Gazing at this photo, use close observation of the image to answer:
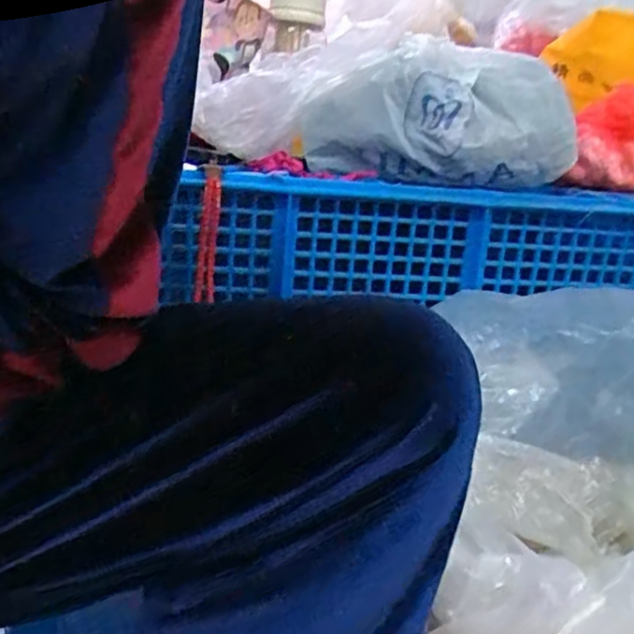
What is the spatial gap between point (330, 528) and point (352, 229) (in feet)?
0.90

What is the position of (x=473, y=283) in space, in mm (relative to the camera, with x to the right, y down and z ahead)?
(133, -28, 576)

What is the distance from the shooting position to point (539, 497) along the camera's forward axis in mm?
504

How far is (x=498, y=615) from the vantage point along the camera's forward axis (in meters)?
0.39

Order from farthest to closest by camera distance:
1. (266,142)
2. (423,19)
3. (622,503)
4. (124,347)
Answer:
(423,19) > (266,142) > (622,503) > (124,347)

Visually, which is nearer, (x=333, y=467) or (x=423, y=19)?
(x=333, y=467)

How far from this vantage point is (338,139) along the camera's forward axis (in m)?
0.59

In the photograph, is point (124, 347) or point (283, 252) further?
point (283, 252)

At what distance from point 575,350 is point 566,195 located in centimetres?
13.0

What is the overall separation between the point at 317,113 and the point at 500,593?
16.48 inches

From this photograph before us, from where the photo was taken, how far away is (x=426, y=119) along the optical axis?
565 millimetres

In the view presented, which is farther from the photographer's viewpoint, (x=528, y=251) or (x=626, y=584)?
(x=528, y=251)

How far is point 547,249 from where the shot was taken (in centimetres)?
56.0

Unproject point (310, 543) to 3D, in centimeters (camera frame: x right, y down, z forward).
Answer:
(-0.3, 11.9, 35.6)

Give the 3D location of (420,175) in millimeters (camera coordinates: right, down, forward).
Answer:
(88, -121, 579)

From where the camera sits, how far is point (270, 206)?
54.7cm

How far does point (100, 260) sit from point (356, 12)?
3.054 ft

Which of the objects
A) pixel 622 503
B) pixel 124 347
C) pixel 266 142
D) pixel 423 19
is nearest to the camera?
pixel 124 347

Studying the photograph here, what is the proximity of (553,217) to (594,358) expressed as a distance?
11.7cm

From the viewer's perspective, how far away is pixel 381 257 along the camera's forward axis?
57.3cm

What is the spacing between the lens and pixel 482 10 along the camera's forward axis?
1.21m

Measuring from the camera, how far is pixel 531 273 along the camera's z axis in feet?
1.86

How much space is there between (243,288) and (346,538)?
0.837ft
